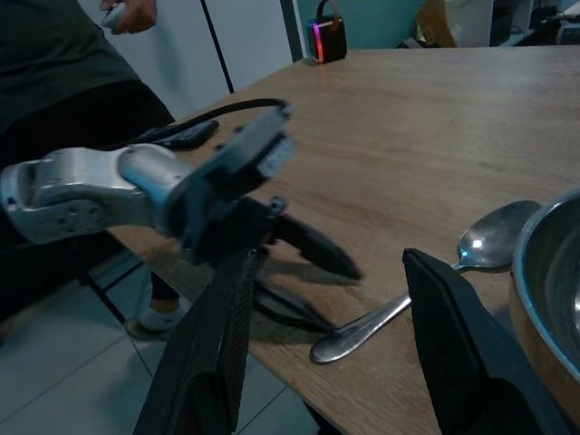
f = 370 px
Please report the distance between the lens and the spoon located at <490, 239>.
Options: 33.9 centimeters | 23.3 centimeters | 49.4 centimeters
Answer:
23.3 centimeters
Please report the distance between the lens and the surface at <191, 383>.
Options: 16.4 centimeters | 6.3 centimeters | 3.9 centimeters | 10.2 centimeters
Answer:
6.3 centimeters
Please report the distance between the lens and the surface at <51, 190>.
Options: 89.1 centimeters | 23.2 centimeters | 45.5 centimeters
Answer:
23.2 centimeters
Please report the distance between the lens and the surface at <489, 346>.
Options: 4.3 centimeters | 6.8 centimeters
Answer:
6.8 centimeters
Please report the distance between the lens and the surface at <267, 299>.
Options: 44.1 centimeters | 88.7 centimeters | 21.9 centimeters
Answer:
21.9 centimeters
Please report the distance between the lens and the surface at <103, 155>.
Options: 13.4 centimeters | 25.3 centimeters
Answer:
25.3 centimeters
